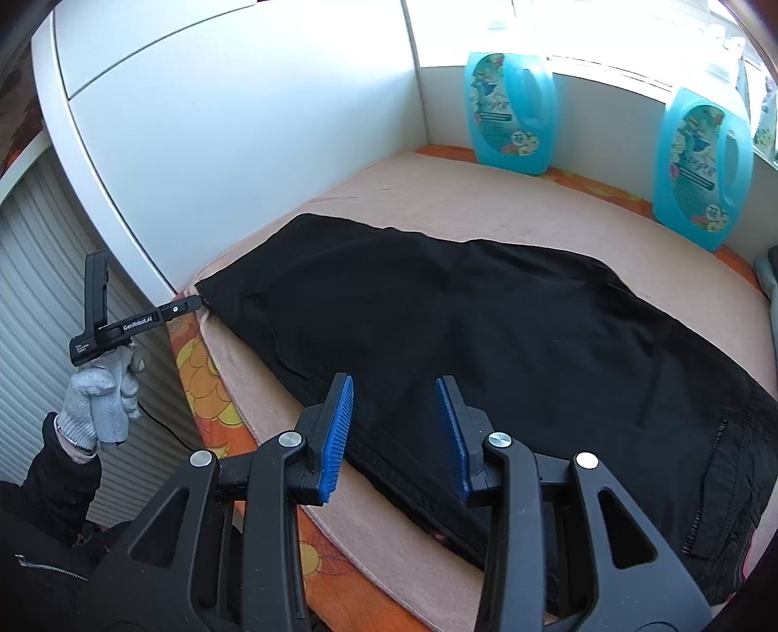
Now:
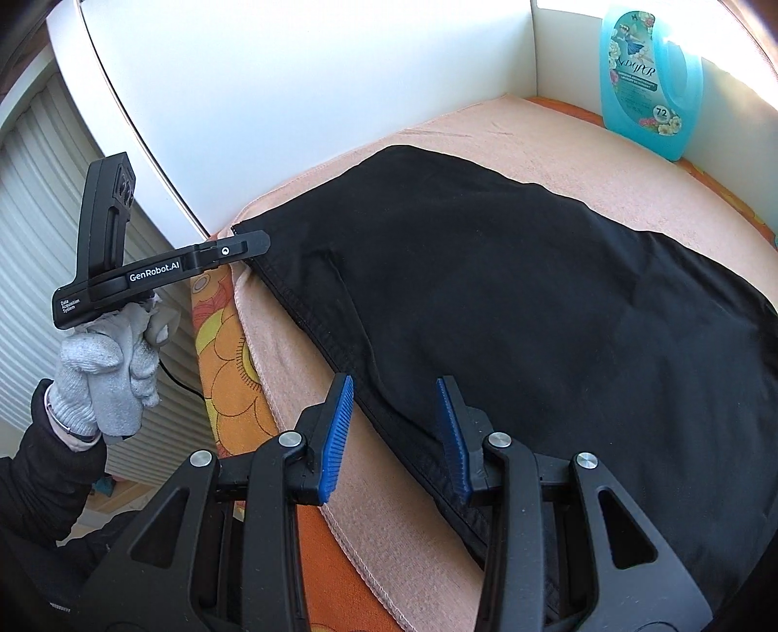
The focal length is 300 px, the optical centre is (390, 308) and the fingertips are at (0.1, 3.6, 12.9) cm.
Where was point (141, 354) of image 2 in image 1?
[128, 380]
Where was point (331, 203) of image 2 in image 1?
[258, 262]
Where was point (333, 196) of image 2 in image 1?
[259, 257]
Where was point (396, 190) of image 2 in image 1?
[297, 249]
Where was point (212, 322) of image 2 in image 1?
[186, 348]
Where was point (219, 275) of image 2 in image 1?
[188, 318]
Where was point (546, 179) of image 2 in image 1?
[403, 221]
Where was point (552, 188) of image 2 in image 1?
[404, 227]
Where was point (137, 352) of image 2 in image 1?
[125, 379]
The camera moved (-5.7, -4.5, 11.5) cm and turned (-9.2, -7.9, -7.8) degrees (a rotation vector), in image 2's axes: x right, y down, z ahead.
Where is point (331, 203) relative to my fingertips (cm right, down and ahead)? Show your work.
In image 1: (258, 262)
Lens distortion: too large to triangulate
Estimated depth ≈ 24.9 cm
Right of the camera ≈ -5.2 cm
Down from the camera ≈ -9.2 cm
From the fingertips = (right, down, depth) − fingertips = (-5.2, -9.2, 24.9) − (0.1, 3.6, 12.9) = (-5.3, -12.8, 12.0) cm
Between the fingers? no
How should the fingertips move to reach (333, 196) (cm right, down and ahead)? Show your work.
In image 1: (259, 257)
Lens distortion: too large to triangulate
Estimated depth ≈ 25.7 cm
Right of the camera ≈ -5.2 cm
Down from the camera ≈ -10.2 cm
From the fingertips = (right, down, depth) − fingertips = (-5.2, -10.2, 25.7) − (0.1, 3.6, 12.9) = (-5.3, -13.8, 12.8) cm
Between the fingers? no
